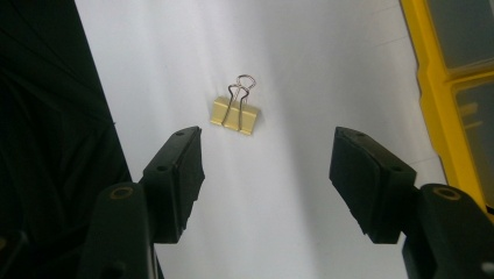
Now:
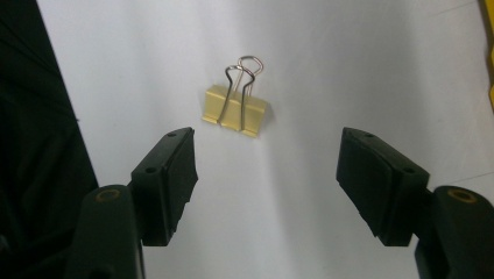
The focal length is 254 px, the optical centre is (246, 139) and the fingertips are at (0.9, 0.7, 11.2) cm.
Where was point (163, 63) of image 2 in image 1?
[180, 80]
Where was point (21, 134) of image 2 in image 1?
[64, 135]
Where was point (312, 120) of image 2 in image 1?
[293, 122]
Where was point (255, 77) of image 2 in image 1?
[249, 91]
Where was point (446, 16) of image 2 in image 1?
[388, 47]
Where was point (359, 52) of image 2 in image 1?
[326, 72]
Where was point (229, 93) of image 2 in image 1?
[230, 103]
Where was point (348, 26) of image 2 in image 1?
[318, 53]
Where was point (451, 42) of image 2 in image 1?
[392, 65]
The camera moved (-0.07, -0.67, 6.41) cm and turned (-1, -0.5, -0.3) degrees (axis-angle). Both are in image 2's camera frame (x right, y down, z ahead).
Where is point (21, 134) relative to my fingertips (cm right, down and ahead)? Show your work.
Same point in image 1: (64, 135)
Lens distortion: small
Without the rotation = (64, 135) rotated by (1, 0.5, 0.3) degrees = (67, 130)
Shift in x = 67 − 21 = 46 px
Pixels from centre = 67 − 246 = -179 px
Depth = (focal length × move right − pixels from centre × move ahead) ÷ shift = (254 × (-0.07) − (-179) × 6.41) ÷ 46 = (-17.78 − (-1147.39)) ÷ 46 = 1129.61 ÷ 46 = 24.6 cm
Right of the camera ≈ -22.0 cm
Down from the camera ≈ -0.5 cm
Offset = (right, down, depth) − fingertips = (-22.0, -0.5, 24.6) − (0.9, 0.7, 11.2) = (-22.9, -1.2, 13.4) cm
Between the fingers? no
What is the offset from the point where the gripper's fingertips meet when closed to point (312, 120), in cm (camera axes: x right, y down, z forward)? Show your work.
Same point in image 1: (293, 122)
Lens distortion: small
Without the rotation = (293, 122) rotated by (1, 0.5, 0.3) degrees = (295, 118)
Shift in x = 295 − 312 = -17 px
Pixels from centre = 295 − 246 = 49 px
Depth = (focal length × move right − pixels from centre × move ahead) ÷ shift = (254 × (-0.07) − 49 × 6.41) ÷ (-17) = (-17.78 − 314.09) ÷ (-17) = -331.87 ÷ (-17) = 19.5 cm
Right of the camera = (x − centre x) × depth ÷ focal length = (312 − 246) × 19.5 ÷ 254 = 5.1 cm
Down from the camera = (y − centre y) × depth ÷ focal length = (120 − 139) × 19.5 ÷ 254 = -1.5 cm
Offset = (right, down, depth) − fingertips = (5.1, -1.5, 19.5) − (0.9, 0.7, 11.2) = (4.2, -2.2, 8.3) cm
Between the fingers? no
